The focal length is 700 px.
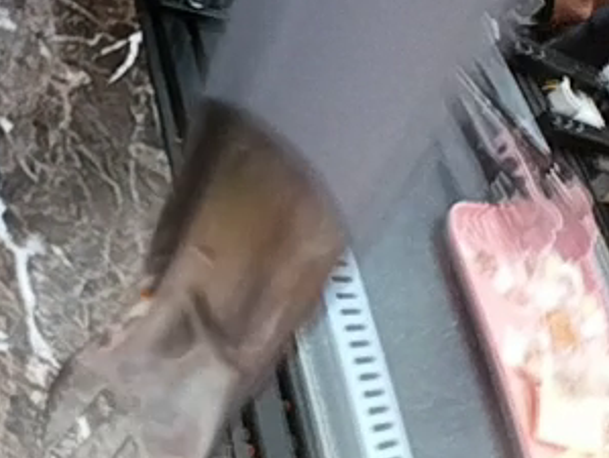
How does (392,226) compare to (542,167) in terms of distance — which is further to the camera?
(542,167)

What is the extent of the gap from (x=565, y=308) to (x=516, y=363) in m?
0.110

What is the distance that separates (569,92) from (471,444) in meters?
0.551

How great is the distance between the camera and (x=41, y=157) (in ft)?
1.176

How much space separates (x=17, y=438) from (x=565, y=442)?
0.403 meters

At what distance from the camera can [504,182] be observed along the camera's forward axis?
1.946 feet

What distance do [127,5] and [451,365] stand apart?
0.340m

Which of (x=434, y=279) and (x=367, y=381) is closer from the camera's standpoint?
(x=367, y=381)

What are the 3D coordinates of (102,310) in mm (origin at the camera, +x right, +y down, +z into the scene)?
(-100, 42, 340)

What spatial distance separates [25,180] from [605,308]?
0.545m

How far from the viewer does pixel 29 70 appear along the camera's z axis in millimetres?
381

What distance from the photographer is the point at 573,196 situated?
1.988ft

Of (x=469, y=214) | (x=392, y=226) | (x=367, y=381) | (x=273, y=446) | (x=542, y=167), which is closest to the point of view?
(x=273, y=446)

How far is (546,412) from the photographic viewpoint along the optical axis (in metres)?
0.509

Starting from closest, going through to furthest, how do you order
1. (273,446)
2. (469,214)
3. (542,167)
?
(273,446) → (469,214) → (542,167)

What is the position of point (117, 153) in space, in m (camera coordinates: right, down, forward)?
(-0.108, -0.043, 0.393)

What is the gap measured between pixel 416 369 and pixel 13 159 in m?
0.286

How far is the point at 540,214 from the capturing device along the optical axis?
0.585 metres

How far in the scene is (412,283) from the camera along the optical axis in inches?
19.62

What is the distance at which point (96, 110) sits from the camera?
0.398 m

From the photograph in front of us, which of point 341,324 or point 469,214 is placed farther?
point 469,214

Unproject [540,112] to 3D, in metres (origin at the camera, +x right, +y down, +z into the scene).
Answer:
(0.279, -0.127, 0.783)

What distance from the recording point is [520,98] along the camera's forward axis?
77.5 cm
